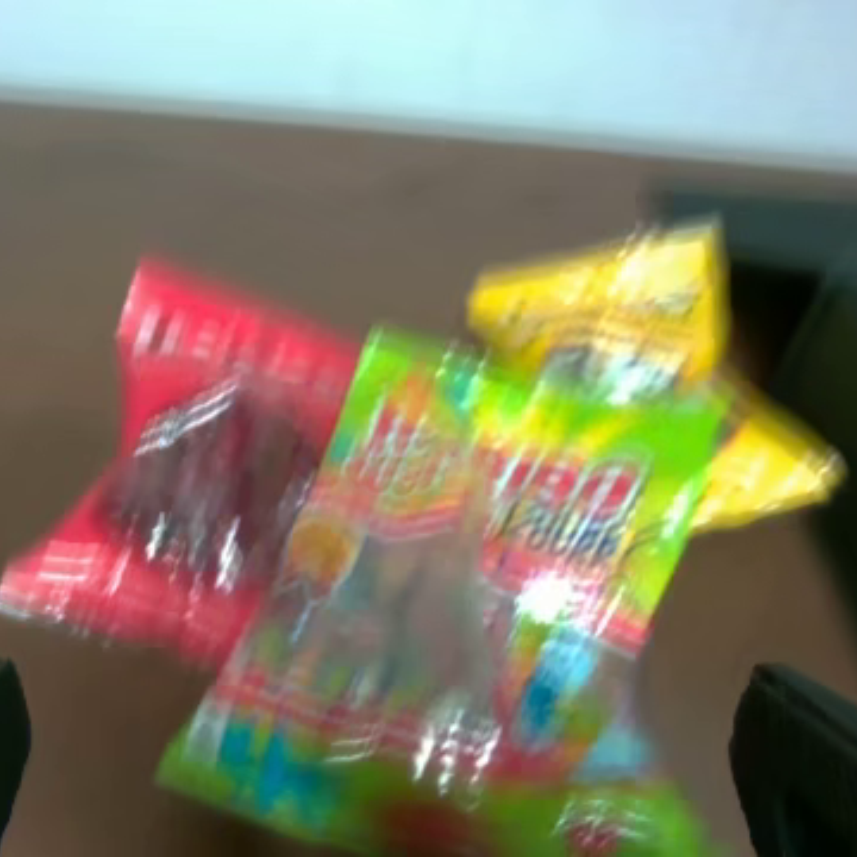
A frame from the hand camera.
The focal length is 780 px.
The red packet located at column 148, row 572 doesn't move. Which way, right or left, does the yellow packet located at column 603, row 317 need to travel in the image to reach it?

left

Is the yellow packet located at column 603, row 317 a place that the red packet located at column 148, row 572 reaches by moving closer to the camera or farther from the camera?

farther

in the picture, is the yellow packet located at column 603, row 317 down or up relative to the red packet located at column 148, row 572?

up

